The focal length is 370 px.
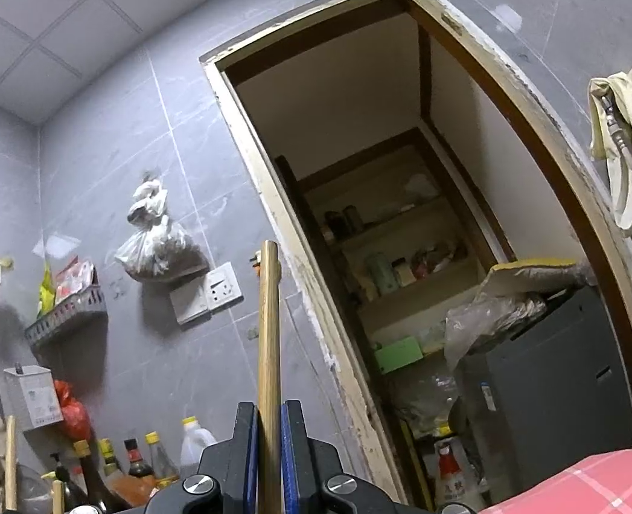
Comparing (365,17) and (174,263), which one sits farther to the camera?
(365,17)

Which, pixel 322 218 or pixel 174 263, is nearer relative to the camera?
pixel 174 263

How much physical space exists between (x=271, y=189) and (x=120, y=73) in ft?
2.797

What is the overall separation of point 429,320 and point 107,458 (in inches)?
67.01

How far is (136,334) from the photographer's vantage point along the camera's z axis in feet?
2.714

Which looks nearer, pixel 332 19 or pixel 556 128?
pixel 556 128

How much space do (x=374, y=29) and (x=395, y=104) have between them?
609 mm

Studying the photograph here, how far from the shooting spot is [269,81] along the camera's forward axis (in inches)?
58.09

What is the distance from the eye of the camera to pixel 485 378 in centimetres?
102.3

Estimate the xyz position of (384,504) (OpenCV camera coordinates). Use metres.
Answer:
(0.017, 0.053, 0.068)

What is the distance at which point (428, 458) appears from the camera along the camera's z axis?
1599 millimetres

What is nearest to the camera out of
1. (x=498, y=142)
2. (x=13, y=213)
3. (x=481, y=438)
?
(x=13, y=213)

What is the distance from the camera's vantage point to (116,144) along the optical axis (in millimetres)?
1018

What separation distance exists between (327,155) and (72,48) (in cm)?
150.9

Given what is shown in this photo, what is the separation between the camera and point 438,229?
6.734ft

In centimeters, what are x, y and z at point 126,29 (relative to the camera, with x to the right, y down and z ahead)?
(-64.9, -88.8, 106.7)

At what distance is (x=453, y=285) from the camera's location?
6.471 ft

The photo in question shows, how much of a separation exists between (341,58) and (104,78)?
99.7 centimetres

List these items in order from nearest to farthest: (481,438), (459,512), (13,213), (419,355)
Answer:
(459,512), (13,213), (481,438), (419,355)

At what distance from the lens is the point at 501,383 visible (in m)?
0.942

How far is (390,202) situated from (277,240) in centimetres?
146.9

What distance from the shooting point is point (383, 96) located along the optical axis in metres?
1.867

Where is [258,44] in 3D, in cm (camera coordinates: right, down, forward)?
(-15.4, -67.9, 102.7)
